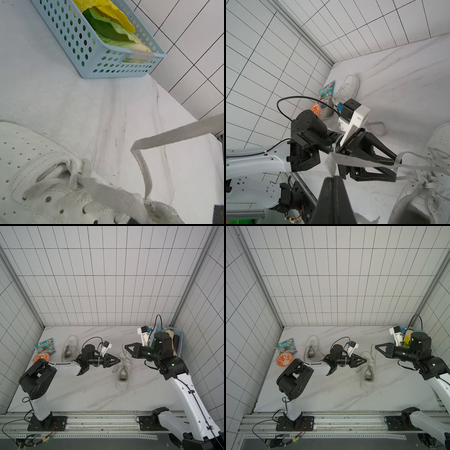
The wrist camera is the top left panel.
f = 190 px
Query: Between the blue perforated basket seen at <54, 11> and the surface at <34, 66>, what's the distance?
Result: They're about 11.6 centimeters apart.
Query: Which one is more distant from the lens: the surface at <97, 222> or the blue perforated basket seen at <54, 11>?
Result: That's the blue perforated basket seen at <54, 11>.
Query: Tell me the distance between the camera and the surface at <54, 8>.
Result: It's about 37.3 centimeters away.
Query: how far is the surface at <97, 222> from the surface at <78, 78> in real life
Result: They're about 25.0 centimeters apart.
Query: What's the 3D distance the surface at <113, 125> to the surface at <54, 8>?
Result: Around 22.0 centimeters.
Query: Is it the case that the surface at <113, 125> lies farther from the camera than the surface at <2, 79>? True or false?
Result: True.
